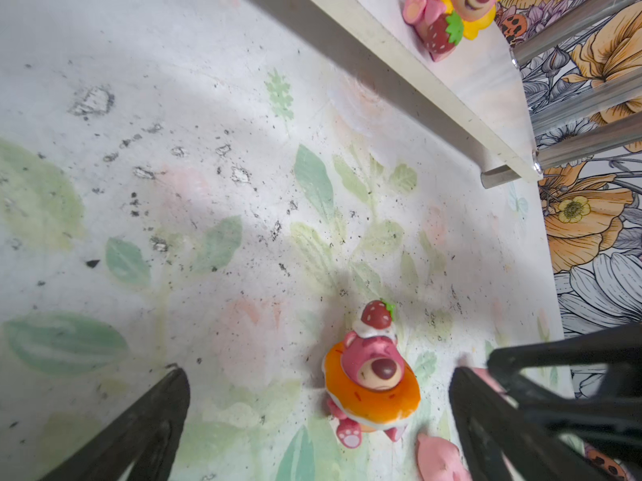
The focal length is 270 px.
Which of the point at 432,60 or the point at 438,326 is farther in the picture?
the point at 438,326

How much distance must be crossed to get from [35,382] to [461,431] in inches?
5.77

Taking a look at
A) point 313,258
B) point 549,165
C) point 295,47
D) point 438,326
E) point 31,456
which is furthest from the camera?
point 549,165

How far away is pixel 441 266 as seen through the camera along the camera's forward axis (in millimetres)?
281

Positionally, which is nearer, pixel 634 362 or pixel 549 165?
pixel 634 362

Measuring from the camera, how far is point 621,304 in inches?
21.16

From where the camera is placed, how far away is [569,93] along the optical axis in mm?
649

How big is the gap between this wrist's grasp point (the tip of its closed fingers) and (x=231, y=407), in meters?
0.064

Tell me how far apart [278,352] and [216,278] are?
5.2 cm

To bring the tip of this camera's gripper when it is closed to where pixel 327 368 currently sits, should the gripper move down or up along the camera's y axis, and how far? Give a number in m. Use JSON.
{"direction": "down", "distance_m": 0.020}

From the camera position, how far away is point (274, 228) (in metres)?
0.165

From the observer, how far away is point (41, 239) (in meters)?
0.102

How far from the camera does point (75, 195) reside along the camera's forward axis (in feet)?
0.361

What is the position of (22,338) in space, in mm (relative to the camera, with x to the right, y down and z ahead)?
(-104, 32, 96)

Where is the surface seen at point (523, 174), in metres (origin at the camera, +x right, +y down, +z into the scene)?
(0.260, -0.079, 0.342)

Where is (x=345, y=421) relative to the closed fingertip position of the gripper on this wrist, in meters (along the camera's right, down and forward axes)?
(0.014, 0.046, 0.057)

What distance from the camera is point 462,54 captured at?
24.5 centimetres

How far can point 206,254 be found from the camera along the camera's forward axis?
0.139 m

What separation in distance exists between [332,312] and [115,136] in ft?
0.485

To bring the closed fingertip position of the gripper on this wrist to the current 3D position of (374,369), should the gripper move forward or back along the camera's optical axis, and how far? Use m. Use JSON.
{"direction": "forward", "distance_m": 0.047}

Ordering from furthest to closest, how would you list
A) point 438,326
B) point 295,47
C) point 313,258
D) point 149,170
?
point 438,326 > point 295,47 > point 313,258 > point 149,170

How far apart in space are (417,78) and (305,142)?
95 millimetres

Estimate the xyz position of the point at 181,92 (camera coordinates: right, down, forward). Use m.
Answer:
(-0.075, -0.075, 0.144)

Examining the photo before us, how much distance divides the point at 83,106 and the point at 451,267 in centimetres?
31.4

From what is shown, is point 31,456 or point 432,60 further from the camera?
point 432,60

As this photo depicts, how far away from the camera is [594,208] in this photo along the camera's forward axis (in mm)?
602

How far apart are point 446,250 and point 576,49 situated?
2.006 ft
